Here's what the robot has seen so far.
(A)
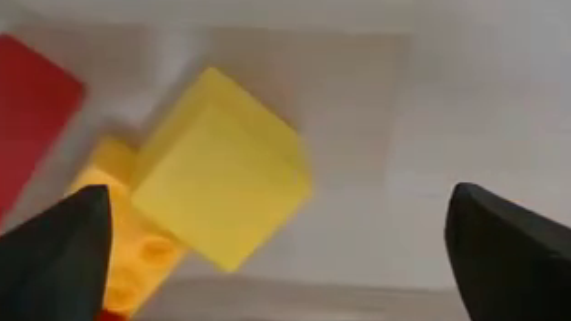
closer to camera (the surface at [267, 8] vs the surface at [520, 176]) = surface at [267, 8]
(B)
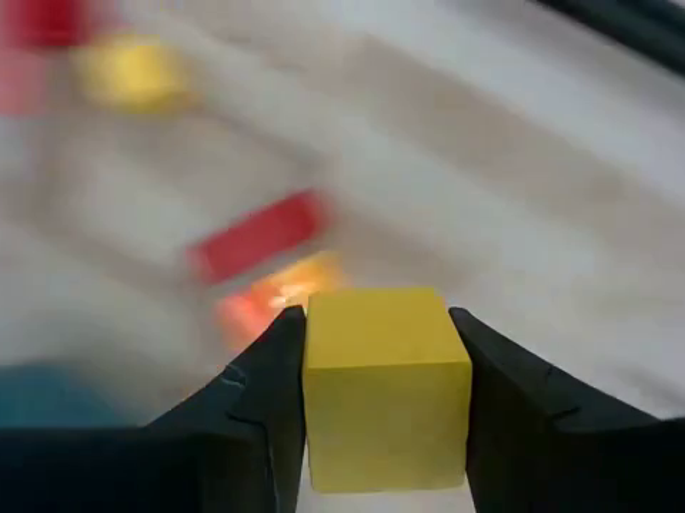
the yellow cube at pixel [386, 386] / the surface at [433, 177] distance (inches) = 7.5
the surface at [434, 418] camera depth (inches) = 3.3
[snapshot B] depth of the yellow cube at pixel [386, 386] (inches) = 3.2
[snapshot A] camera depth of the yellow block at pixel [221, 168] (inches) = 4.9
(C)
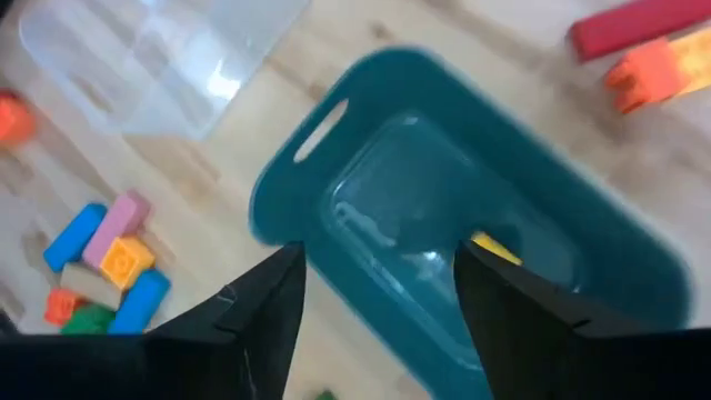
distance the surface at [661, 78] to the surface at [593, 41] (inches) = 1.8
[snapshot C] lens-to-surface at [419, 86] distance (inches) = 8.8
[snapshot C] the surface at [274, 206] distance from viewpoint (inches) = 9.1
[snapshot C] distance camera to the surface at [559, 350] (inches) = 2.4
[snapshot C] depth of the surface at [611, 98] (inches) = 9.3
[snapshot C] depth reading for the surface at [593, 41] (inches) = 8.9
